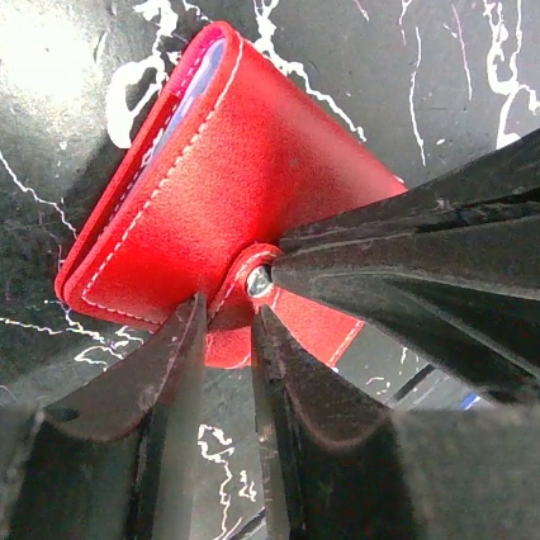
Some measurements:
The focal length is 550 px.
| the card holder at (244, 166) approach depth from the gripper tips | 0.6 inches. |
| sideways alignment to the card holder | Right 0.2 inches. |
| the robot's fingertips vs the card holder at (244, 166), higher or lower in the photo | Lower. |
